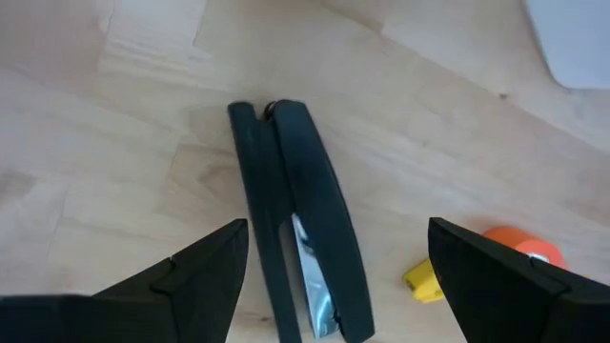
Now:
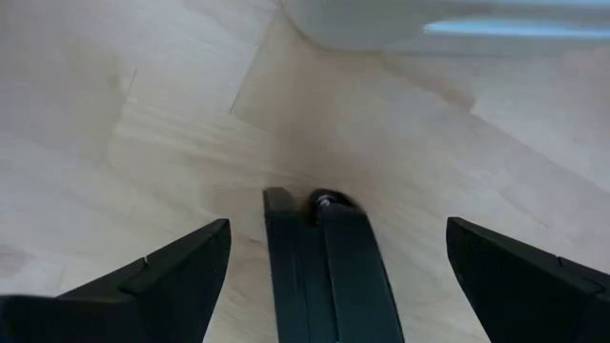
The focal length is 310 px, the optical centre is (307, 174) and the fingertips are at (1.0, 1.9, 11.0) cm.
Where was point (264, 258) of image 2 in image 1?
[235, 166]
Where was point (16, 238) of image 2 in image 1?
[21, 163]
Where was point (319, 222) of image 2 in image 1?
[273, 122]
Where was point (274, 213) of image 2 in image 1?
[240, 124]
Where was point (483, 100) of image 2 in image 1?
[389, 24]
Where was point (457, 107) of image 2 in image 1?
[369, 30]
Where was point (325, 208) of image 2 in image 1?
[276, 107]
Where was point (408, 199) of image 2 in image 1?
[340, 106]
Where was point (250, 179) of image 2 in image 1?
[216, 99]
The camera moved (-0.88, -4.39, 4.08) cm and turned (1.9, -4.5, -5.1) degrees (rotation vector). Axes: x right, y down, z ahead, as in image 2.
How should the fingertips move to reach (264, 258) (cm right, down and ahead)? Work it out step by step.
Match in image 1: (235, 166)
Lens distortion: small
Corrected for the turn = (235, 166) rotated by (-1.9, 4.5, 5.1) degrees = (261, 171)
Shift in y = 171 - 258 = -87 px
Pixels from centre = 171 - 174 = -3 px
Depth = (focal length · move down - pixels from centre · move ahead) / shift = (310 · (-4.39) - (-3) · 4.08) / (-87) = (-1360.9 - (-12.24)) / (-87) = -1348.66 / (-87) = 15.5 cm
Right of the camera = (x - centre x) · depth / focal length = (264 - 307) · 15.5 / 310 = -2.1 cm
Down from the camera = (y - centre y) · depth / focal length = (258 - 174) · 15.5 / 310 = 4.2 cm
Offset = (right, down, depth) - fingertips = (-2.1, 4.2, 15.5) - (1.0, 1.9, 11.0) = (-3.1, 2.3, 4.5) cm
Would the fingertips close on that exact spot? no
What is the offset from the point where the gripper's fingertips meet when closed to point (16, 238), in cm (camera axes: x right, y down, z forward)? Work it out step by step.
Match in image 1: (21, 163)
Lens distortion: small
Corrected for the turn = (21, 163) rotated by (-1.9, 4.5, 5.1) degrees = (65, 151)
Shift in y = 151 - 238 = -87 px
Pixels from centre = 151 - 174 = -23 px
Depth = (focal length · move down - pixels from centre · move ahead) / shift = (310 · (-4.39) - (-23) · 4.08) / (-87) = (-1360.9 - (-93.84)) / (-87) = -1267.06 / (-87) = 14.6 cm
Right of the camera ≈ -13.9 cm
Down from the camera ≈ 3.1 cm
Offset = (right, down, depth) - fingertips = (-13.9, 3.1, 14.6) - (1.0, 1.9, 11.0) = (-14.9, 1.2, 3.6) cm
Would the fingertips close on that exact spot? no
